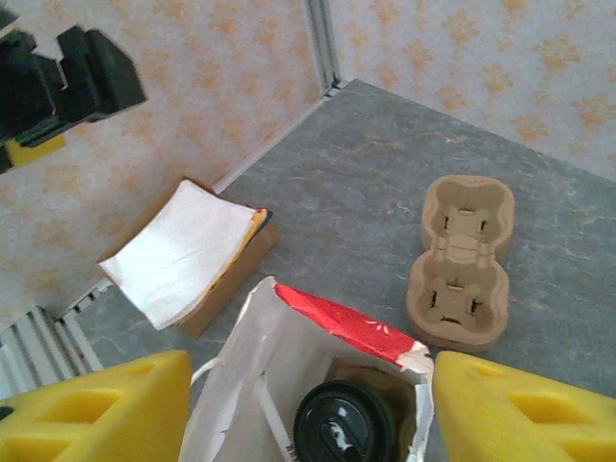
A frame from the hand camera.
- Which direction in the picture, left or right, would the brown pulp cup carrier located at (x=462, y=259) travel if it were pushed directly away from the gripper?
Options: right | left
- right
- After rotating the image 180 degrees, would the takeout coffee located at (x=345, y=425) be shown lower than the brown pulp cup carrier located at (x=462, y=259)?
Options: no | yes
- no
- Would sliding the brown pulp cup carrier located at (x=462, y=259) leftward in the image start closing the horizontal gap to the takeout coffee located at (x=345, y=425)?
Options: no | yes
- yes
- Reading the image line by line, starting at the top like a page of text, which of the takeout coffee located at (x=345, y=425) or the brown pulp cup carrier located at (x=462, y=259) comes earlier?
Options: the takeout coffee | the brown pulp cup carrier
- the brown pulp cup carrier
